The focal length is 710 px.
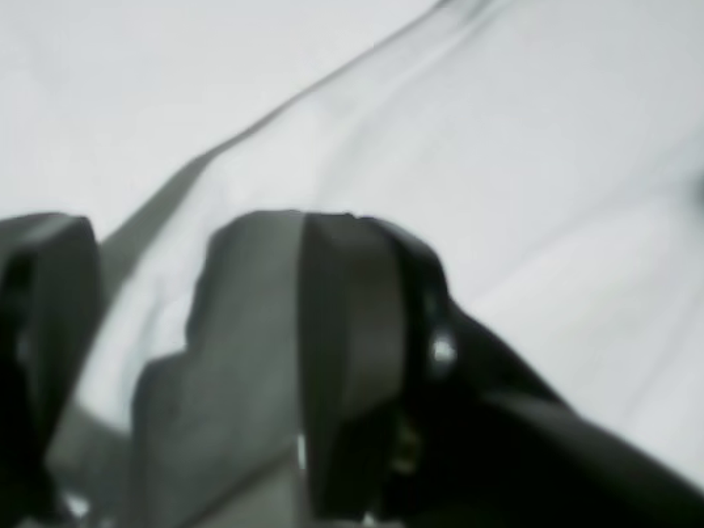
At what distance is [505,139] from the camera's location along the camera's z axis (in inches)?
6.22

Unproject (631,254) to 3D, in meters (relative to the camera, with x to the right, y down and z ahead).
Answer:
(0.058, -0.001, 0.167)

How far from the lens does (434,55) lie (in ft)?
0.501

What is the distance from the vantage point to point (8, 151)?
0.416 feet

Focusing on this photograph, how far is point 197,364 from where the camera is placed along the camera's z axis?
13.2 cm

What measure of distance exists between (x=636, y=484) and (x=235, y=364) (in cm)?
8.1

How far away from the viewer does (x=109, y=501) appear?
0.129 meters

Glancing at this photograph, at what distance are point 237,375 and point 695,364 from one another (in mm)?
104

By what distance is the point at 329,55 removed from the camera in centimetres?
14.6

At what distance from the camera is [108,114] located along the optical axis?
133 mm

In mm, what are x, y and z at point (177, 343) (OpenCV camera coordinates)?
(-33, 15, 131)

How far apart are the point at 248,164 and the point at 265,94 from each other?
0.047 ft

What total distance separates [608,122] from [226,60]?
8.2 centimetres

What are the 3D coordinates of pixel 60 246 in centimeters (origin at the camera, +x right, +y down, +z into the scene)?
(-4.2, -0.3, 9.7)

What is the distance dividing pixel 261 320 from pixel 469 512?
0.064 metres

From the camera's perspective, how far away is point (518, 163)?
159 mm

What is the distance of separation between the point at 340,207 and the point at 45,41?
0.065m

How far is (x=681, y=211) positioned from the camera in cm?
17.1
